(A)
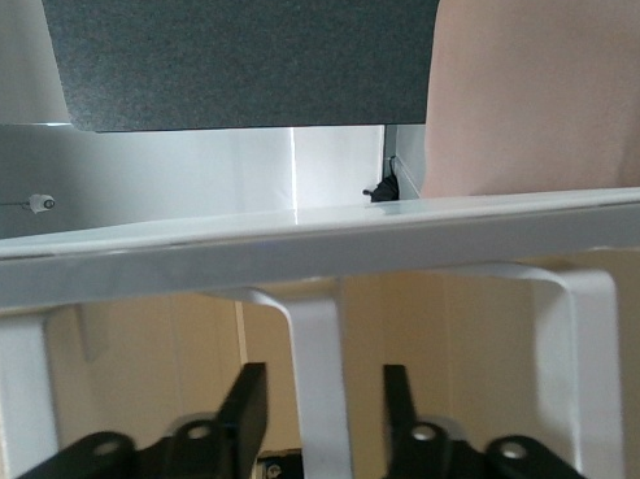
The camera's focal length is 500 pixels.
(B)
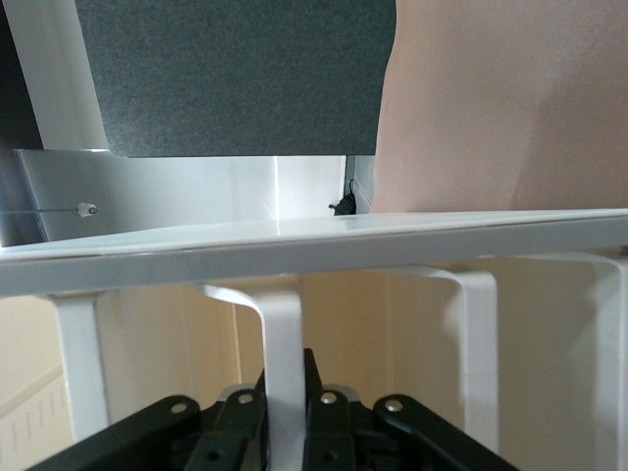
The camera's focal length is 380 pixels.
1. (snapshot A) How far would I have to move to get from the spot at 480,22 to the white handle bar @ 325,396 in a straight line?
37.8 cm
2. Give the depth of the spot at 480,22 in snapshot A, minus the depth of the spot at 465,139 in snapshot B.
8.1 cm
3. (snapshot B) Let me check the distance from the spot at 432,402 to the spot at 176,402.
12.2 cm
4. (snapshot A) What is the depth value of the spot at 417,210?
12.8 cm
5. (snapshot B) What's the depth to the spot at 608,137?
18.3 cm
